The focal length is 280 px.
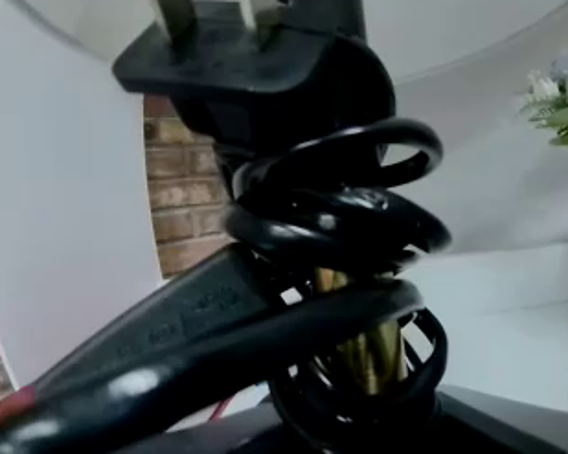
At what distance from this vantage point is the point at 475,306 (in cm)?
26.3

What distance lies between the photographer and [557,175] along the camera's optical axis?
14.93 inches

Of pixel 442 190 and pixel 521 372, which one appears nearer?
pixel 521 372

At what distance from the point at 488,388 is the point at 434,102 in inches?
27.95

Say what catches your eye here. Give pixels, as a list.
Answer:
- plug (228,46)

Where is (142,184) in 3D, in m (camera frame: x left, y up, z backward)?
(0.205, 0.060, -0.408)

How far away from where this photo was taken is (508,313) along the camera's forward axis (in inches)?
9.49

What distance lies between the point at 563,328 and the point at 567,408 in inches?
4.94

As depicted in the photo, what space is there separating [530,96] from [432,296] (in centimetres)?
25.8

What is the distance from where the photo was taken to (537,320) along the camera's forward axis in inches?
8.11

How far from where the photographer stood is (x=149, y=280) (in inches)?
15.62

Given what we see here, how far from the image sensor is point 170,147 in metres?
0.526

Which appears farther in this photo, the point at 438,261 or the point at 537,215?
the point at 537,215

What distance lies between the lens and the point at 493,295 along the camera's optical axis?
254 mm

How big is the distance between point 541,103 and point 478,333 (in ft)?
0.864

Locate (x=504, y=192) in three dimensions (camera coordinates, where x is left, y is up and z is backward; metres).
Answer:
(-0.488, 0.089, -0.492)

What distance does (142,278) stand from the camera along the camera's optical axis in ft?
1.261

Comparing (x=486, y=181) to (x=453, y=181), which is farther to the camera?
(x=453, y=181)
